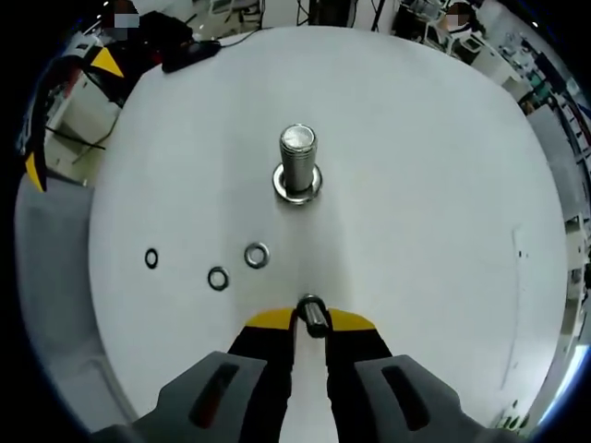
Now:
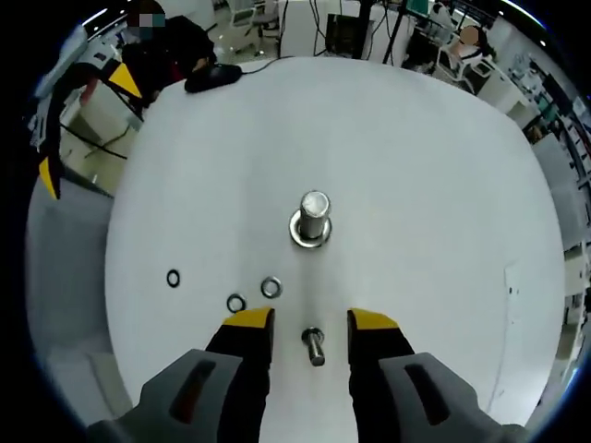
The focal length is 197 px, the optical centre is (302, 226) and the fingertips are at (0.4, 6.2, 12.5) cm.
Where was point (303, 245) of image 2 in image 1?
[290, 199]
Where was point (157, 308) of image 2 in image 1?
[138, 295]
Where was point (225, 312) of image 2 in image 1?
[207, 289]
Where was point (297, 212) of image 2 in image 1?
[280, 166]
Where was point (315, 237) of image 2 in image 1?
[303, 190]
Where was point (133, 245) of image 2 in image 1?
[113, 230]
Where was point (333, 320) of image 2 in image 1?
[330, 287]
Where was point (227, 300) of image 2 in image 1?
[208, 274]
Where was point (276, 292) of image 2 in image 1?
[262, 260]
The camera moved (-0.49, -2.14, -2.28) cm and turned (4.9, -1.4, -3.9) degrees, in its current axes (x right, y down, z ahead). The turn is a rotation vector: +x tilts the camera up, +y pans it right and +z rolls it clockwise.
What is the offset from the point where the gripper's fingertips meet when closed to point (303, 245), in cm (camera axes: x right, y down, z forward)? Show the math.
Match in image 1: (290, 199)
Lens distortion: small
With the camera's turn undone = (290, 199) rotated by (-4.9, 1.4, 3.9) degrees = (296, 215)
Shift in y = 215 − 245 = -30 px
Pixels from centre = 215 − 226 = -11 px
Depth = (focal length × move down − pixels from centre × move ahead) / shift = (197 × (-2.14) − (-11) × (-2.28)) / (-30) = (-421.58 − 25.08) / (-30) = -446.66 / (-30) = 14.9 cm
Right of the camera = (x − centre x) × depth / focal length = (303 − 302) × 14.9 / 197 = 0.1 cm
Down from the camera = (y − centre y) × depth / focal length = (245 − 226) × 14.9 / 197 = 1.4 cm
Offset = (right, down, depth) − fingertips = (0.1, 1.4, 14.9) − (0.4, 6.2, 12.5) = (-0.3, -4.8, 2.4) cm
Would the fingertips close on that exact spot? no
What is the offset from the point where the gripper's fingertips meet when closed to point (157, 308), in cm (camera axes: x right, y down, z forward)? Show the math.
Match in image 1: (138, 295)
Lens distortion: too large to triangulate
Depth by eye ≈ 15.0 cm
Right of the camera ≈ -15.0 cm
Down from the camera ≈ 8.6 cm
Offset = (right, down, depth) − fingertips = (-15.0, 8.6, 15.0) − (0.4, 6.2, 12.5) = (-15.4, 2.4, 2.5) cm
Would the fingertips close on that exact spot? no
